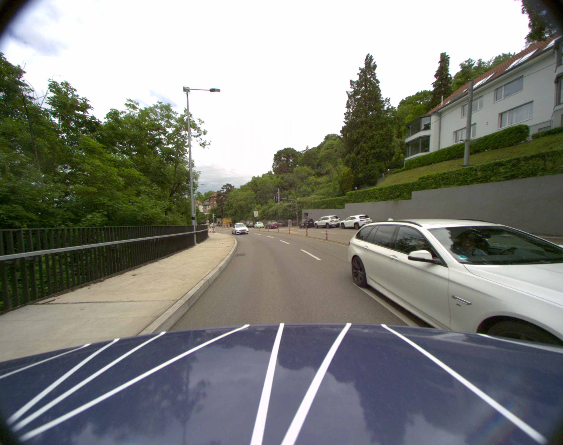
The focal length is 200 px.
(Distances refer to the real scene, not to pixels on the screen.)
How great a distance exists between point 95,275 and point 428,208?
2015 cm

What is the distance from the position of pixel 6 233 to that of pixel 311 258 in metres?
10.5

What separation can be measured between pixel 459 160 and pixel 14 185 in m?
32.2

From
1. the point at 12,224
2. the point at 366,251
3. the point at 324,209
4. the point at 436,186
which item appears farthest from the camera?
the point at 324,209

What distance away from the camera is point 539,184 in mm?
9939

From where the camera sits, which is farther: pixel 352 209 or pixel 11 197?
pixel 352 209

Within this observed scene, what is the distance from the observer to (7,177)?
21.8ft

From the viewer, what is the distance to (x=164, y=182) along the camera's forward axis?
536 inches

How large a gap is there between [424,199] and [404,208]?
88.3 inches

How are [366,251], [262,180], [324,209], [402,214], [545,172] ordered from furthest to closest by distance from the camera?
1. [262,180]
2. [324,209]
3. [402,214]
4. [545,172]
5. [366,251]

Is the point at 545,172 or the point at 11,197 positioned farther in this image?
the point at 545,172

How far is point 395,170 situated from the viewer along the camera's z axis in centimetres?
3212

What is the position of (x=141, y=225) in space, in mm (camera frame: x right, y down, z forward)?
(-6000, 23, 8436)

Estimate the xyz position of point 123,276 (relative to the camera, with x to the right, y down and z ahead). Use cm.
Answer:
(-460, 150, 573)

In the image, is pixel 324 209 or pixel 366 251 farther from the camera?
pixel 324 209

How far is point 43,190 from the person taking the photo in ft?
23.3

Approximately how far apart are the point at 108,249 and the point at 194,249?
7012 mm

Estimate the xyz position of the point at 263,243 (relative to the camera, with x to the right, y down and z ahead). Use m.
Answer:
(-1.46, 1.46, 15.04)

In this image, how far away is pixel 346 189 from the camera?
3414 centimetres

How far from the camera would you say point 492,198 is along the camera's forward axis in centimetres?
1189

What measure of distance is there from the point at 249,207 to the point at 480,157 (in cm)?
5878

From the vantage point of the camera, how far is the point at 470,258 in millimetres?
3072

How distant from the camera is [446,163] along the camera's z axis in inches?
876
